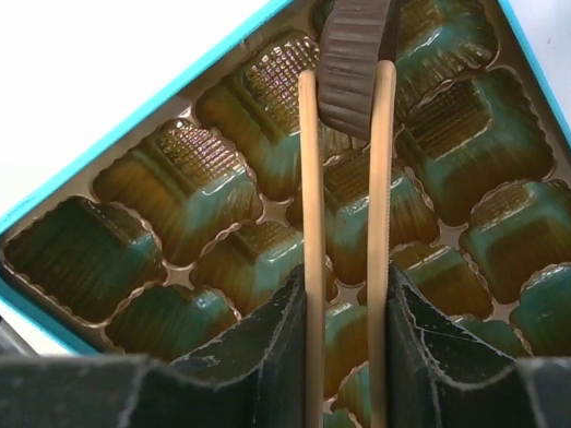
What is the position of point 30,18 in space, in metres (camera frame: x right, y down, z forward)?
(-0.090, -0.070, 0.183)

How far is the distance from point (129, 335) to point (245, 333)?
113mm

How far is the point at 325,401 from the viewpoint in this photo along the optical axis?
0.198 metres

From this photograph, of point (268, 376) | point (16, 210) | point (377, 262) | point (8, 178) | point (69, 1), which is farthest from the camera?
point (8, 178)

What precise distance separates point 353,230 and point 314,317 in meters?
0.076

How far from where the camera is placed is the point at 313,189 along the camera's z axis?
11.4 centimetres

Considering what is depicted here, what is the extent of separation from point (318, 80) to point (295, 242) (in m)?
0.110

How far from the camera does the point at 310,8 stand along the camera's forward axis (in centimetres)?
12.2

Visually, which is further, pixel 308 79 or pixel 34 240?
pixel 34 240

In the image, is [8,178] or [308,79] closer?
[308,79]

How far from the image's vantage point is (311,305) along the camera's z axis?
4.41 inches

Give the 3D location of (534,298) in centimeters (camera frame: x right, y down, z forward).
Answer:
(10.3, 3.5, 18.2)

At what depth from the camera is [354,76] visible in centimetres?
10.3

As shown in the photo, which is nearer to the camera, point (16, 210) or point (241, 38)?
point (241, 38)

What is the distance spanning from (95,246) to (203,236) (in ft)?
0.146

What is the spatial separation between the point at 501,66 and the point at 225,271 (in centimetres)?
12.5

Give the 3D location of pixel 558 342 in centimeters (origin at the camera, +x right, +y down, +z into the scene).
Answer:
(11.4, 5.4, 18.2)

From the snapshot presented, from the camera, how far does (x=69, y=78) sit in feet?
0.631

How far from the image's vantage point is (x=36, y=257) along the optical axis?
17.4cm

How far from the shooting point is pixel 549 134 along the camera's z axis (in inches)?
5.19

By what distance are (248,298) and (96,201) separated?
0.237 ft

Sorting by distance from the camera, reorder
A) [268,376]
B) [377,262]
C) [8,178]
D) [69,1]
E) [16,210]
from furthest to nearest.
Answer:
1. [8,178]
2. [69,1]
3. [16,210]
4. [377,262]
5. [268,376]

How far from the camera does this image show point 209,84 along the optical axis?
134 mm
